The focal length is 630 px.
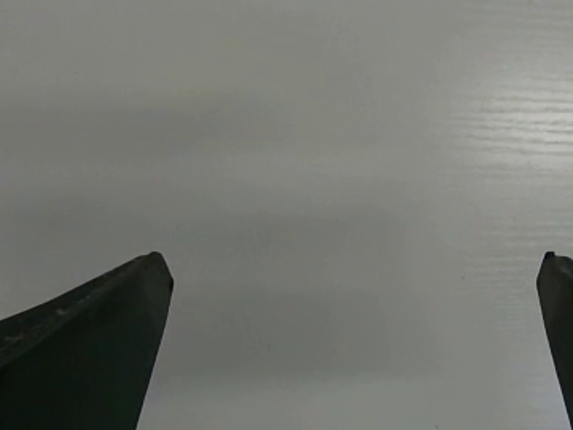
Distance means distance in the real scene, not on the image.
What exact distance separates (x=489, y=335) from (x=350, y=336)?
2.44 inches

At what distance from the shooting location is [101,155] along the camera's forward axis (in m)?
0.29

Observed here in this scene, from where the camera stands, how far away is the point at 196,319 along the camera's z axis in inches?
11.41

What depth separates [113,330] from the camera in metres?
0.12

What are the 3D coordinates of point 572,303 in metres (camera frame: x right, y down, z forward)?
(0.056, 0.018, 0.117)

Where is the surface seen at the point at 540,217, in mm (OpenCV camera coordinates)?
(111, 1, 261)

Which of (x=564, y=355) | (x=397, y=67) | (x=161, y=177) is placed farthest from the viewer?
(x=161, y=177)

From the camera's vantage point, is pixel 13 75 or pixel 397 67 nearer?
pixel 397 67

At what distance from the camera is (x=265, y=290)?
0.28m

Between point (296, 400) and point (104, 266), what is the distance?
105 millimetres

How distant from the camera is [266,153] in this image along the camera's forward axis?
0.905 feet

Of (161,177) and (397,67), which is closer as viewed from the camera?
(397,67)

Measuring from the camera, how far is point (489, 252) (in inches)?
10.49

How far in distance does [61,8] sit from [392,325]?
0.656ft

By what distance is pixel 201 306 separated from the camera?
0.947 feet

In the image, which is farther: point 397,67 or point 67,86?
point 67,86

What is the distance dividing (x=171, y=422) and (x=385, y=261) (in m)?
0.12

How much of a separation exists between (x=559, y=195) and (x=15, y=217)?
0.24 meters

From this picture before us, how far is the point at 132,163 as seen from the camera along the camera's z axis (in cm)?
28.5

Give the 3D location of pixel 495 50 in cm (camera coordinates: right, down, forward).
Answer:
(9.0, -7.1, 25.6)

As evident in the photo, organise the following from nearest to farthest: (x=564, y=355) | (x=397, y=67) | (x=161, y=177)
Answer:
(x=564, y=355) < (x=397, y=67) < (x=161, y=177)

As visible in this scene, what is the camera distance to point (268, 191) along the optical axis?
0.28 m

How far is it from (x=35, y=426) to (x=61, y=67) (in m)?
0.22
